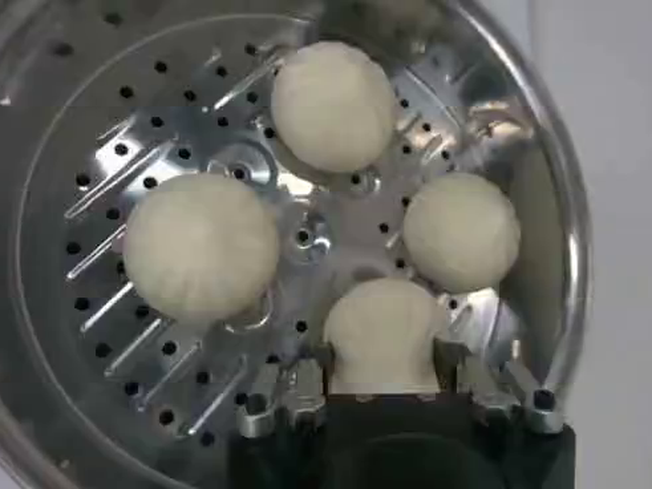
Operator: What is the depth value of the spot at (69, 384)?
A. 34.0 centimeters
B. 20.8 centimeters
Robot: B.
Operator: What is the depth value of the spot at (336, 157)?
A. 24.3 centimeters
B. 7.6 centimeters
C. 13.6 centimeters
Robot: A.
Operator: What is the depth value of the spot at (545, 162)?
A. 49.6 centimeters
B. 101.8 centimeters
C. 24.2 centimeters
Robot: C.
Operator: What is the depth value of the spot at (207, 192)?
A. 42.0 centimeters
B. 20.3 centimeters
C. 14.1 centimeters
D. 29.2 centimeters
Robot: B.
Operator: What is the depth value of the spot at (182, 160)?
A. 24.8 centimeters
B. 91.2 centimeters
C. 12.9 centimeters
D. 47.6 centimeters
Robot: A.
